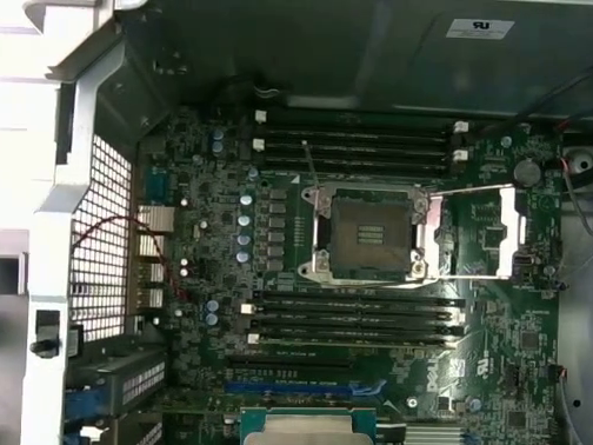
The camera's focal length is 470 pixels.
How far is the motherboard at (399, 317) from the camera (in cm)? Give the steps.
Real size ≈ 30.3 cm
Opposite edges: (144, 314), (557, 319)
Apparent size = √((557 - 144)² + (319 - 314)²) = 413 px
Depth = focal length · real size / apparent size = 470 · 30.3 / 413 = 34.5 cm
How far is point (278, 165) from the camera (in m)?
0.340
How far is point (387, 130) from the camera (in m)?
0.342
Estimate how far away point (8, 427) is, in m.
0.350
